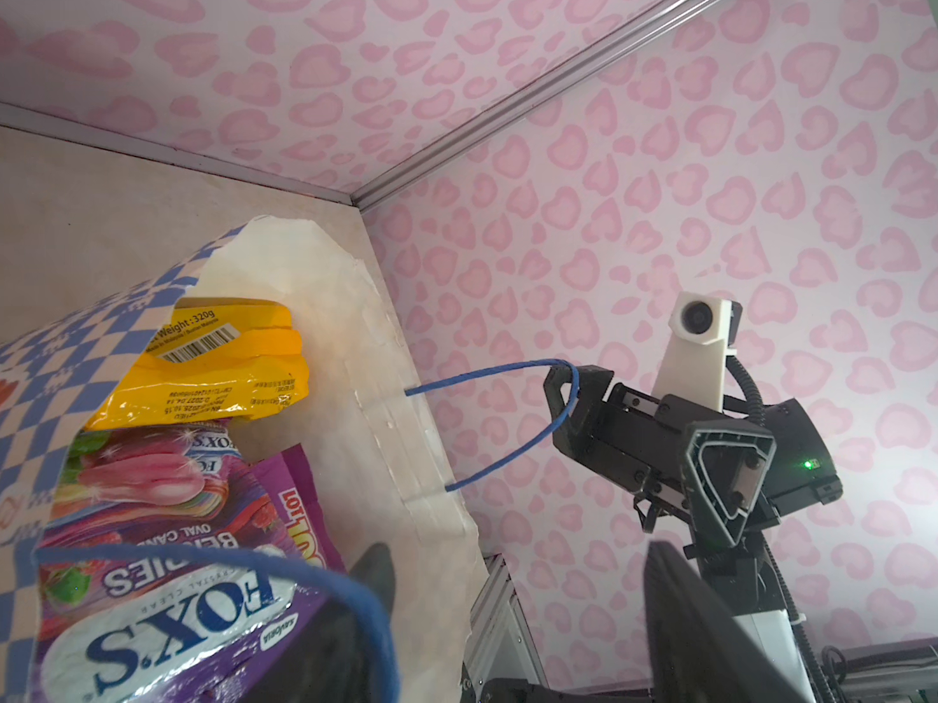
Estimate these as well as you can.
Whether the yellow packet at [221, 364] is to the gripper's right.
no

Whether the checkered paper bag at [72, 370] is to the gripper's right.
no

if the hand moves 0.1 m straight ahead, does it still fall short of the checkered paper bag at [72, 370]
no

